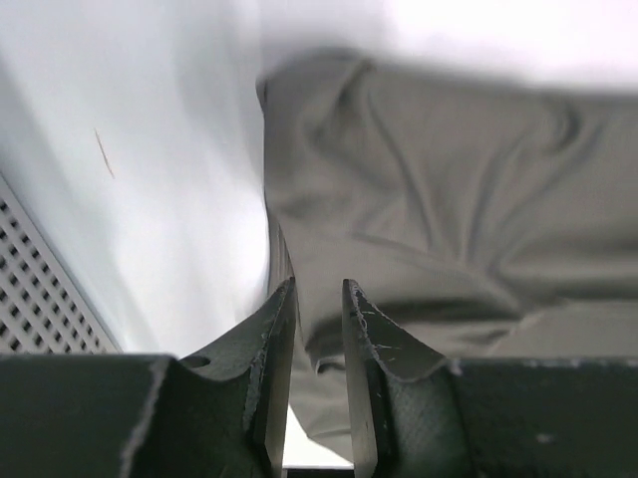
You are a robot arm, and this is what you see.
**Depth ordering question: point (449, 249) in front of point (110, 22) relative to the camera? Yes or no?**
no

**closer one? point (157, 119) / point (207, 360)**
point (207, 360)

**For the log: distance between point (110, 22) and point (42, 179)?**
approx. 4.0 inches

